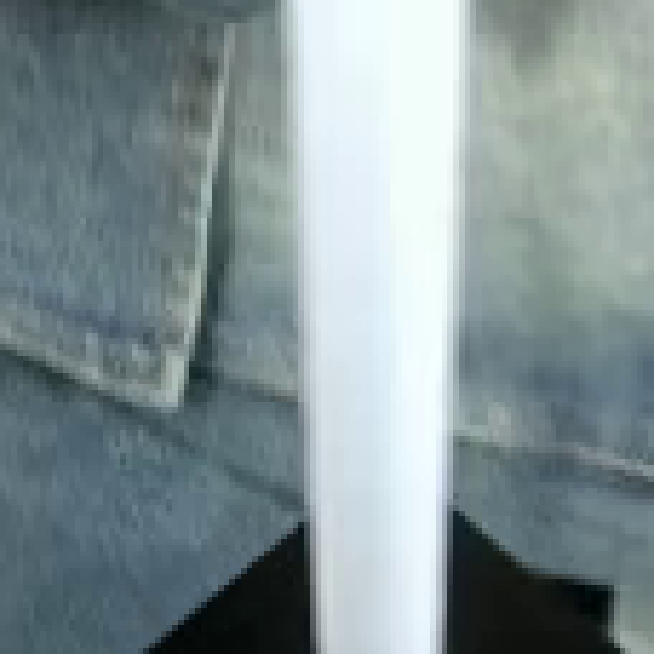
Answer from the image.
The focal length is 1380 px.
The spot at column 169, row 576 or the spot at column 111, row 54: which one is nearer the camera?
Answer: The spot at column 111, row 54.
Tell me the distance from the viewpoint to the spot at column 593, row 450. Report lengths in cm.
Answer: 30.7 cm.
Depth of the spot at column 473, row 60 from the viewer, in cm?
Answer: 27.9 cm.
